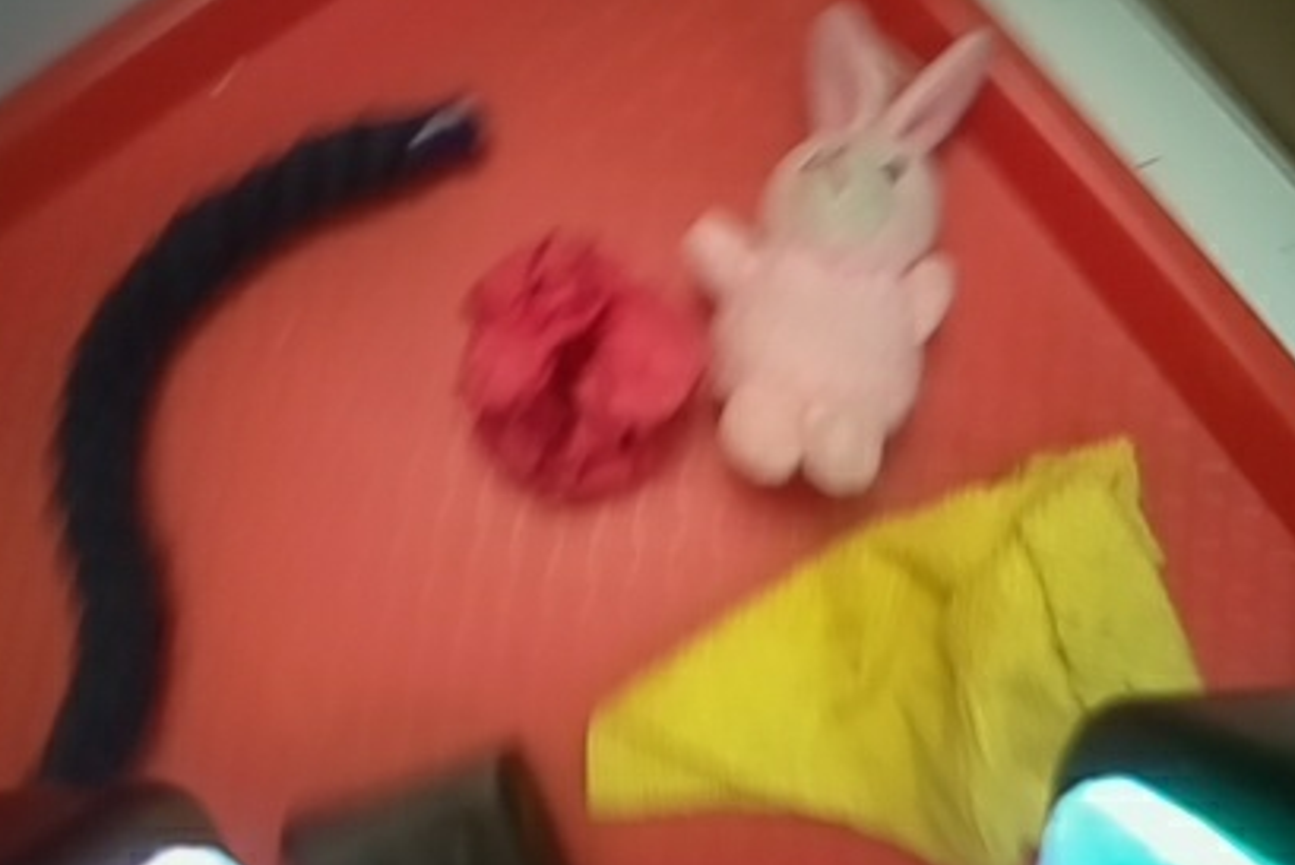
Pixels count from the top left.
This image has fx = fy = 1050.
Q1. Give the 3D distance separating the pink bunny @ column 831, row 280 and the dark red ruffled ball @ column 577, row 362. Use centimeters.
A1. 4.9 cm

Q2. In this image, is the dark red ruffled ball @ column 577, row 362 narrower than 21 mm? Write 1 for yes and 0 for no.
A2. 0

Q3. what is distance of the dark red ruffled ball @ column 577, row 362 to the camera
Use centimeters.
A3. 18.8 cm

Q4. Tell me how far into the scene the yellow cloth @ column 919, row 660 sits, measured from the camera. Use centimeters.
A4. 19.3 cm

